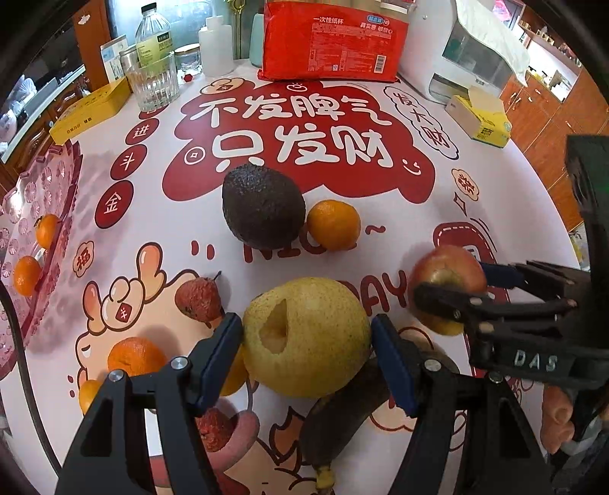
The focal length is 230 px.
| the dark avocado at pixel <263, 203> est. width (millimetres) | 58 |
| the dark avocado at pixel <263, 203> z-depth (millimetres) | 144 |
